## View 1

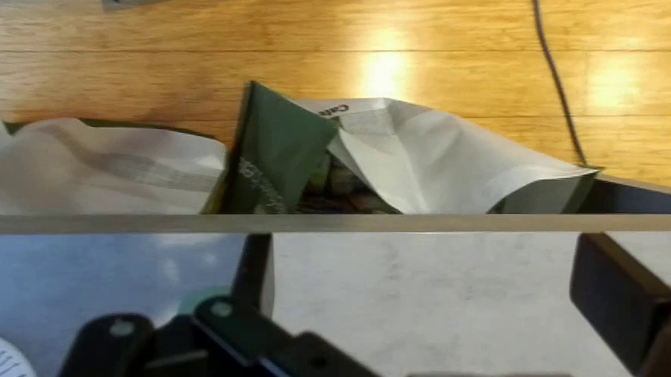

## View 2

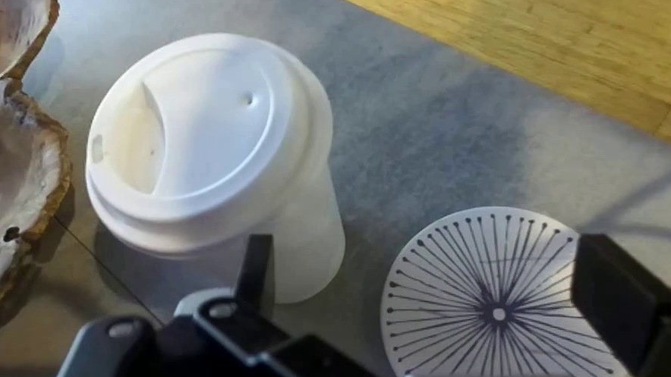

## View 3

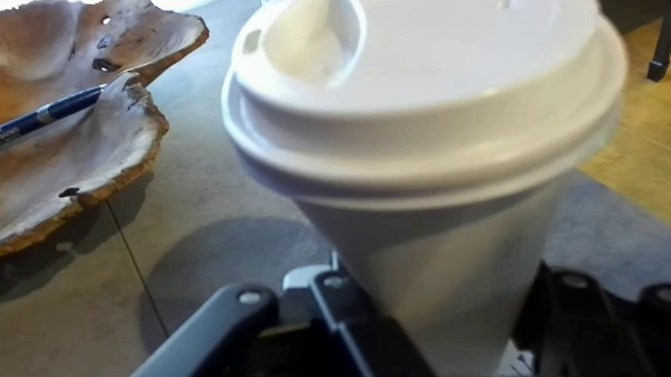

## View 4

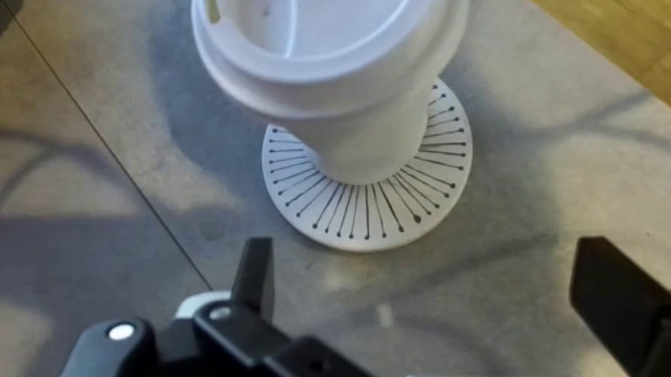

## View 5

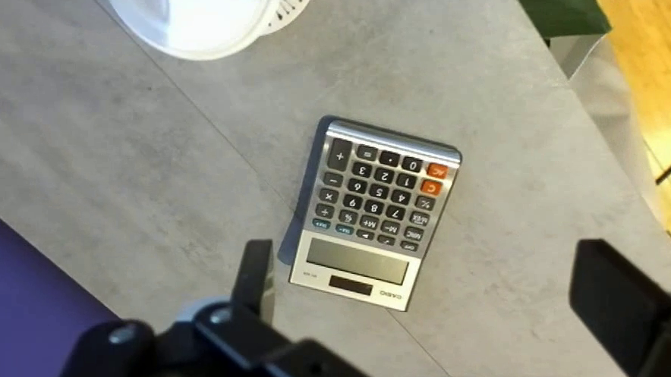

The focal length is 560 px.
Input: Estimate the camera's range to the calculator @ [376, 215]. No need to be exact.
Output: 42 cm from the camera.
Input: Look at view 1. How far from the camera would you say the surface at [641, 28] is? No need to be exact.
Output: Roughly 124 cm.
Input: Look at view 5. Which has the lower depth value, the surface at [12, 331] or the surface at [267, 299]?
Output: That's the surface at [267, 299].
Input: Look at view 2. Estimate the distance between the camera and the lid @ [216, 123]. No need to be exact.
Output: Looks like 18 cm.
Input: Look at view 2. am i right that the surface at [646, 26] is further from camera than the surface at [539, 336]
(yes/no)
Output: yes
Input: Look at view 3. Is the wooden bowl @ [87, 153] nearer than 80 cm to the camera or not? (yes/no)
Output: yes
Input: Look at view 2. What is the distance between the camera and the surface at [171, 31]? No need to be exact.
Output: Somewhere near 39 cm.
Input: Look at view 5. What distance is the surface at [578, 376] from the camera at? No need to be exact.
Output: The surface at [578, 376] sits about 50 cm away.
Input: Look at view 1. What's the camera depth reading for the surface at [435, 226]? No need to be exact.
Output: Close to 43 cm.
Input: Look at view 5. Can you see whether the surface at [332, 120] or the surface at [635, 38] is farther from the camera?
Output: The surface at [635, 38] lies farther out.
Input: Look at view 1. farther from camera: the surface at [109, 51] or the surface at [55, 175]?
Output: The surface at [109, 51] lies farther out.
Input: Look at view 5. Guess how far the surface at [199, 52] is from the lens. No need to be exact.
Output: The surface at [199, 52] sits about 38 cm away.
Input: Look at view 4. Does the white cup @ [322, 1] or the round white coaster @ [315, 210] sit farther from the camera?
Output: I'd go with the round white coaster.
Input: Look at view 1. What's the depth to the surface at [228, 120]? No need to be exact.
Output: Roughly 115 cm from the viewpoint.
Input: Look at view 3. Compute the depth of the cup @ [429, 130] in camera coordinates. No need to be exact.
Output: Roughly 8 cm.
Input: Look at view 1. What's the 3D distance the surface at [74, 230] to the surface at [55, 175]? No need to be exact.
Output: That's roughly 51 cm.
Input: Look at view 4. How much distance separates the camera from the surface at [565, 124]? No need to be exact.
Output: It's 27 cm away.
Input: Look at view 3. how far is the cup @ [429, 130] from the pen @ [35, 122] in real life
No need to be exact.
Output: The distance is about 33 cm.
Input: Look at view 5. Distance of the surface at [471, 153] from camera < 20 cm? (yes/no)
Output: no
